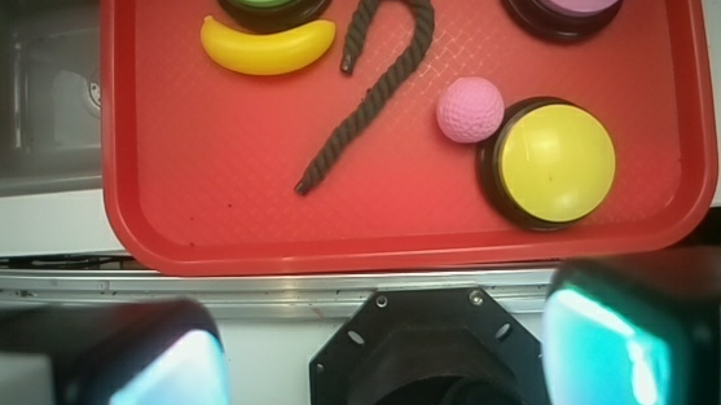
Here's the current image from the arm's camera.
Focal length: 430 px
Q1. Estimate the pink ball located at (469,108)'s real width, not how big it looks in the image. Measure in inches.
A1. 1.7 inches

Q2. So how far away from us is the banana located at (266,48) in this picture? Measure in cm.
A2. 26.2 centimeters

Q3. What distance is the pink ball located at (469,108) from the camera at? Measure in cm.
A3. 25.4 centimeters

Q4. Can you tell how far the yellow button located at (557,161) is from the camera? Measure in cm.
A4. 25.3 centimeters

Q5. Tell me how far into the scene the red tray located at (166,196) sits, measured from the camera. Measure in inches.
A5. 11.2 inches

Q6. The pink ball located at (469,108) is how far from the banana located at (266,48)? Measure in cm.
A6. 13.0 centimeters

